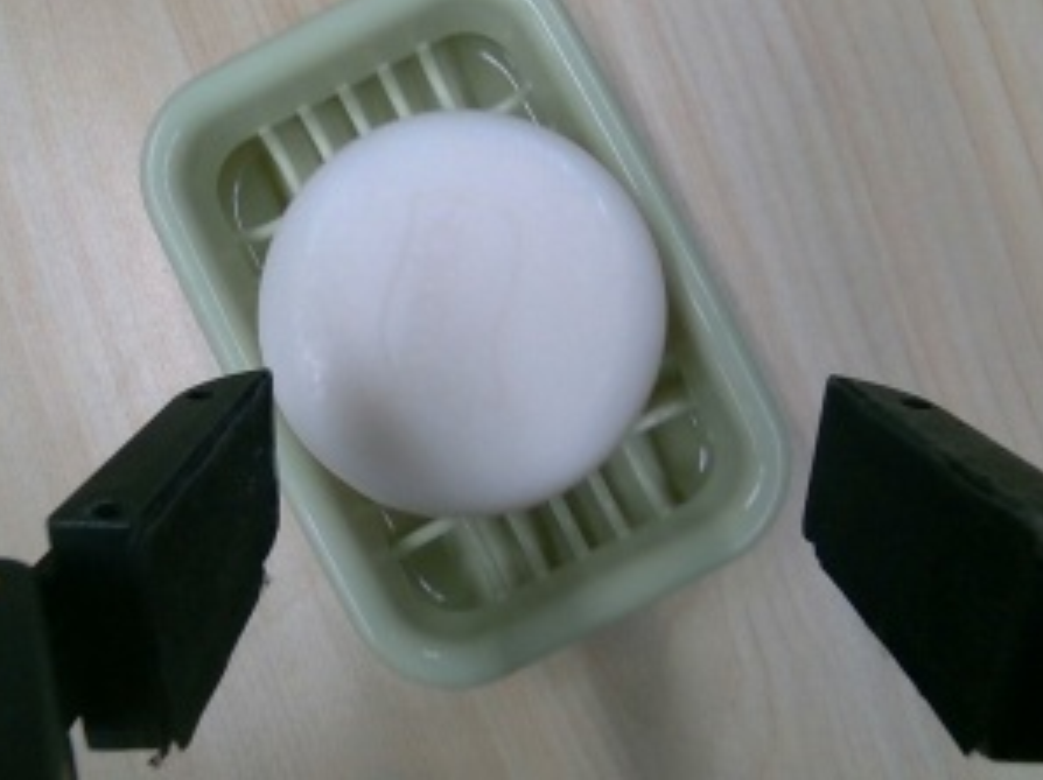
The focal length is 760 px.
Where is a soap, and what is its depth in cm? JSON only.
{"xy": [463, 309], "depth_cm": 11.2}
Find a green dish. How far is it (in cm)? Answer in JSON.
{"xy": [733, 449], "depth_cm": 13.9}
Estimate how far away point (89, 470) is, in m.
0.17
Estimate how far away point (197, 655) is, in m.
0.07
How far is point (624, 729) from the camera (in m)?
0.17
